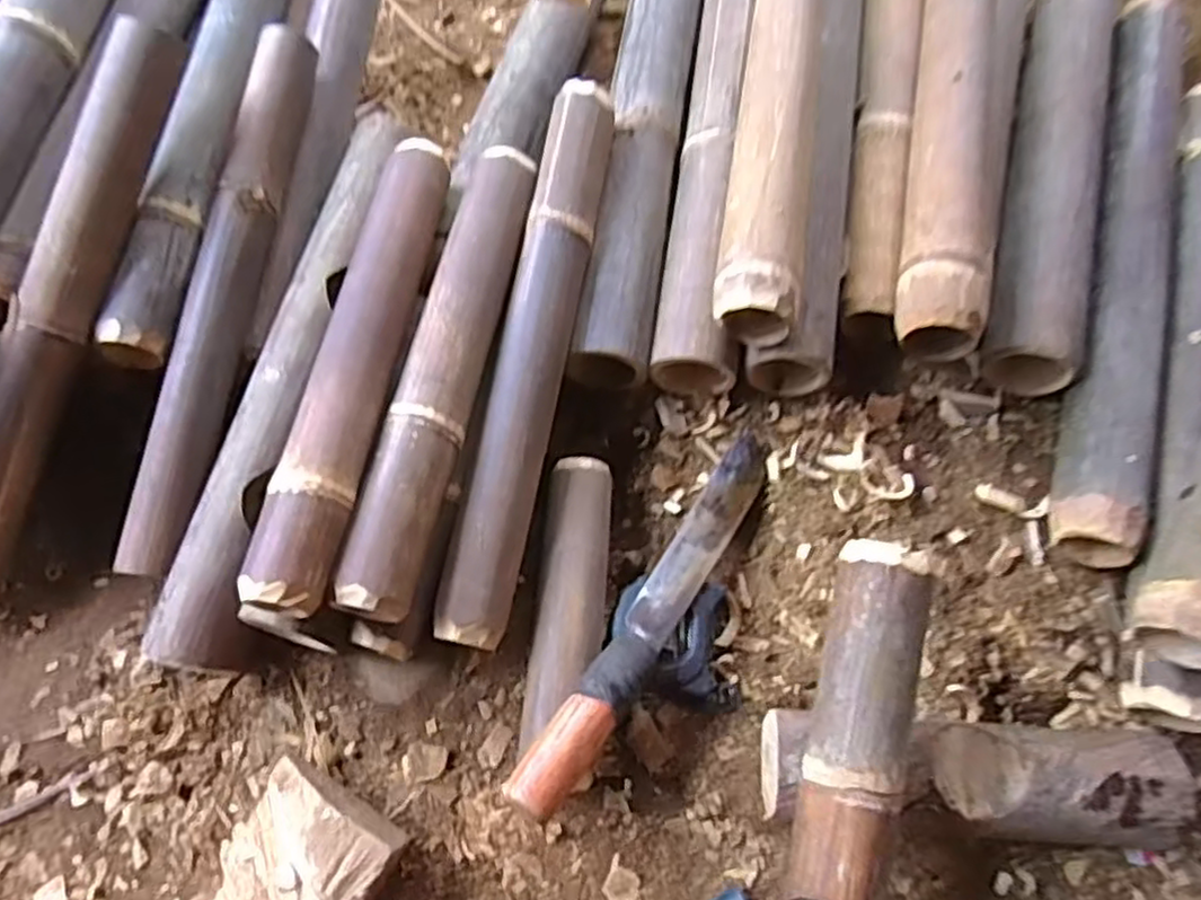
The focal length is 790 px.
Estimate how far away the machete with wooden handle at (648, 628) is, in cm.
58.7
